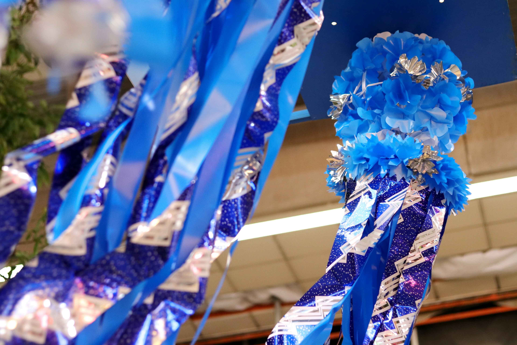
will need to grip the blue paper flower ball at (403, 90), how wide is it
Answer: About 0.46 m
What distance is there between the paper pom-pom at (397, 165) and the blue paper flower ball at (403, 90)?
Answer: About 0.25 m
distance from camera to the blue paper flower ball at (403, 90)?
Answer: About 2.51 m
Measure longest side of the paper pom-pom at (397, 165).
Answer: About 0.45 m
